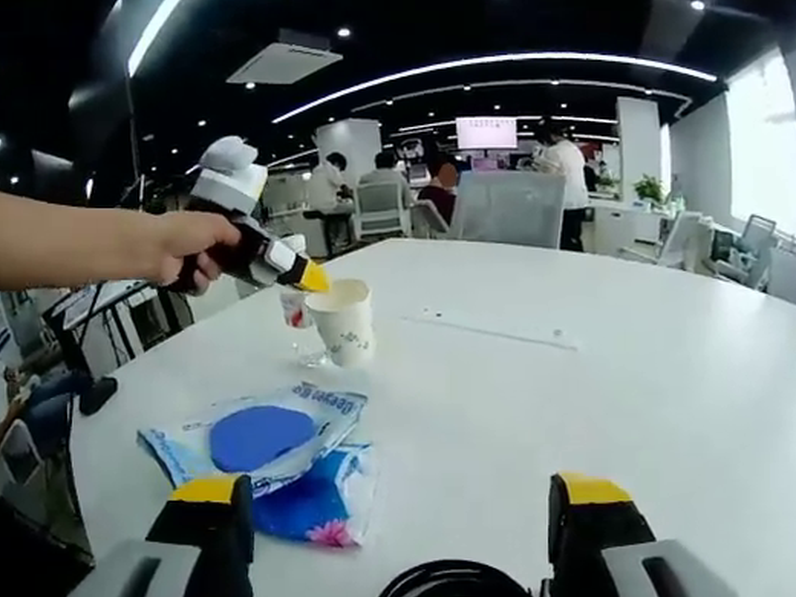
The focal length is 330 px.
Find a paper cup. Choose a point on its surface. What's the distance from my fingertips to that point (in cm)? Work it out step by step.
Where the fingertips would meet: at (419, 467), depth ≈ 12.8 cm
Paper cup: at (340, 313), depth ≈ 32.9 cm
Forward = object depth − fingertip depth = 32.9 − 12.8 = 20.1 cm
Right of the fingertips ≈ -6.5 cm
Down from the fingertips ≈ -7.8 cm
Distance = √(forward² + right² + down²) = √(20.1² + (-6.5)² + (-7.8)²) = 22.5 cm
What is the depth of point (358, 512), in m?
0.228
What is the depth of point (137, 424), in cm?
34.5
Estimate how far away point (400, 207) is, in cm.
276.4
